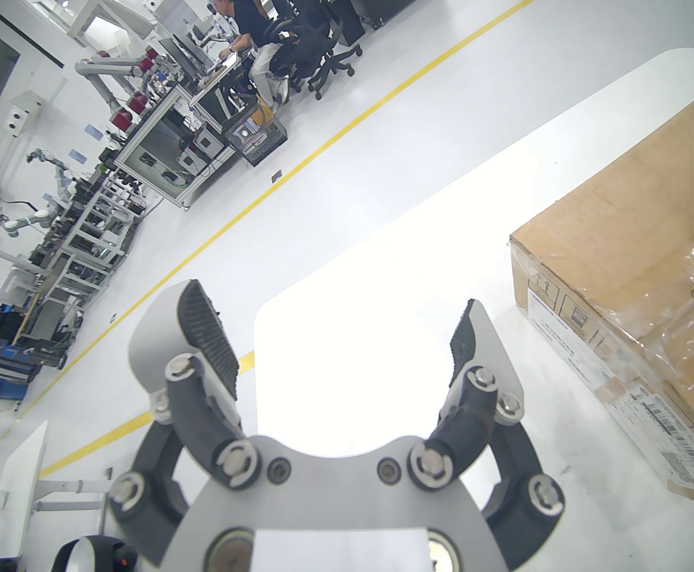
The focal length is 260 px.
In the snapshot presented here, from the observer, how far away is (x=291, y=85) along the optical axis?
2955mm

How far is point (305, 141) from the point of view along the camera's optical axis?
2.273 metres

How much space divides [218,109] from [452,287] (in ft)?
10.215

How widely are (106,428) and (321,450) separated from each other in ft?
9.147

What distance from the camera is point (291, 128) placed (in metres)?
2.559

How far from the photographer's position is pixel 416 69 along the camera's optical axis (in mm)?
1858

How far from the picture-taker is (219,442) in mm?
63

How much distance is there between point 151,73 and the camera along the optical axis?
2.599 metres

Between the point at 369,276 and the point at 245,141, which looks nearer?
the point at 369,276

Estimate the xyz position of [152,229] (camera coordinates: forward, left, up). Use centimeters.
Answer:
(374.0, 274.6, 88.4)

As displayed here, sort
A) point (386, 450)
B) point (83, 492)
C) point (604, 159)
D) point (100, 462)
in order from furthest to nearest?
point (100, 462), point (83, 492), point (604, 159), point (386, 450)

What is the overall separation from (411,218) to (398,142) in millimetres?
1378

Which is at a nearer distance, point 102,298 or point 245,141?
point 245,141

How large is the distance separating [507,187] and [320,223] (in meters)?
1.331

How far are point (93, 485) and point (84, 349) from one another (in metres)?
2.873

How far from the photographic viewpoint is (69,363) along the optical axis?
11.254 ft

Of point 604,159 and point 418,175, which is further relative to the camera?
point 418,175

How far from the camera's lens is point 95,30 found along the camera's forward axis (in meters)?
3.365

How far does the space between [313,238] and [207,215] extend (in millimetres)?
1749

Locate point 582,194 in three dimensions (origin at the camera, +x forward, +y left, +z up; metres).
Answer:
(0.202, -0.203, 0.079)

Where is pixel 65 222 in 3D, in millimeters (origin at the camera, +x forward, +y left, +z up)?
(3709, 4202, 1020)

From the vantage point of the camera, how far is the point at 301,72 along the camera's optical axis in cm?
261.5

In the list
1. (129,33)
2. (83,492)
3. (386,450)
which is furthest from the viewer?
(129,33)
